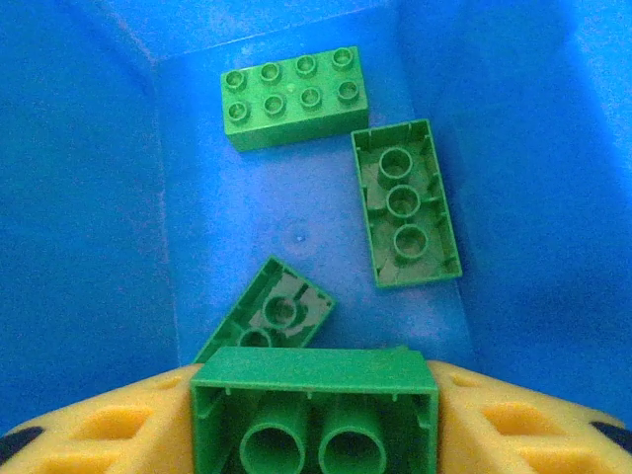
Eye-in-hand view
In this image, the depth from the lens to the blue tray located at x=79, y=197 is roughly 13.3cm.
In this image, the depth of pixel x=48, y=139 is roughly 12.3cm.
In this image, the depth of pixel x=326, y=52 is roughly 17.0cm.
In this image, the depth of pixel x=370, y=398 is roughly 8.5cm.
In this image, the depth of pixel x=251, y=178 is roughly 18.5cm.
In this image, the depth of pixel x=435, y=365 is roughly 8.6cm.
